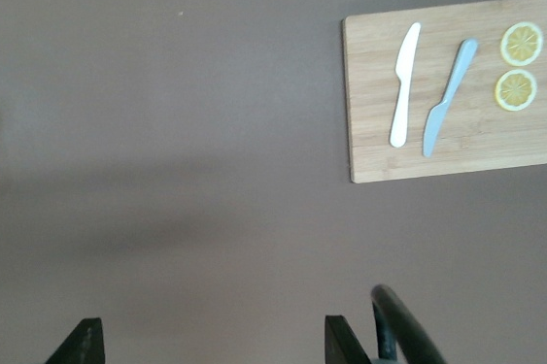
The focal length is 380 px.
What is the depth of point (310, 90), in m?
0.550
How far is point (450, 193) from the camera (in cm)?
57.6
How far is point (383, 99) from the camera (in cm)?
54.0
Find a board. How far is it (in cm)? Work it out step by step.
Position in the image: (483, 137)
Edge pixels: (440, 6), (457, 171)
Size in the image = sqrt((457 - 440)^2 + (171 - 6)^2) = 166 px
Physical size: about 23.8 cm
Distance = focal length * physical size / size in the image = 380 * 23.8 / 166 = 54.5 cm
